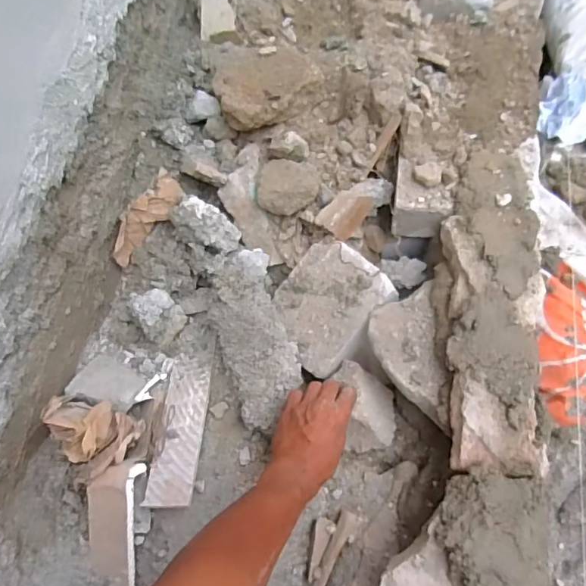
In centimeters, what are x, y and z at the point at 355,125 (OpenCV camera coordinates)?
(9.5, -25.3, 72.3)

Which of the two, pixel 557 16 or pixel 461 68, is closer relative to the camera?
pixel 461 68

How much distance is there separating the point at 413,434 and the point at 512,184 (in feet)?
1.176

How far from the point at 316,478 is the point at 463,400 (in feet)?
0.596

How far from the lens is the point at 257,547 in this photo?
366 millimetres

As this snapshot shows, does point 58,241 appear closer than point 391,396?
Yes

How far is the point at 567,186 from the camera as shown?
0.723 metres

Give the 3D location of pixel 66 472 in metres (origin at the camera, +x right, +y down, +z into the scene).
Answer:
(-0.276, 0.219, 0.582)

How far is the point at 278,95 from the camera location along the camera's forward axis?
2.240 feet

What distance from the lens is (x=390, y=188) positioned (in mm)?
696

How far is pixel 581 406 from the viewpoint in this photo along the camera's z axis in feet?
1.867

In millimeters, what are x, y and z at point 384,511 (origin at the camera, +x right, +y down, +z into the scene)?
(113, 269, 575)

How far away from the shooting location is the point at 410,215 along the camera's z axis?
657 millimetres

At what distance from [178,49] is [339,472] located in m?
0.679

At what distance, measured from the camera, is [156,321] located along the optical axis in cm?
64.2

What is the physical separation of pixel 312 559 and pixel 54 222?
0.499m

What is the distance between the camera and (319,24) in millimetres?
796

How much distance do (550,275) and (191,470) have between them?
0.530 metres

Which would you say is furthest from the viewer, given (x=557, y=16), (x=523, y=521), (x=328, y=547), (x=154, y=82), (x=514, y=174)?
(x=557, y=16)

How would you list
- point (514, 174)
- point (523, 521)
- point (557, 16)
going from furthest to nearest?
point (557, 16) → point (514, 174) → point (523, 521)

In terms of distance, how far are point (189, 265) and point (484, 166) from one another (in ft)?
1.436

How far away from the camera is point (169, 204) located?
2.257ft

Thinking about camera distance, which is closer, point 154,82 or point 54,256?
point 54,256
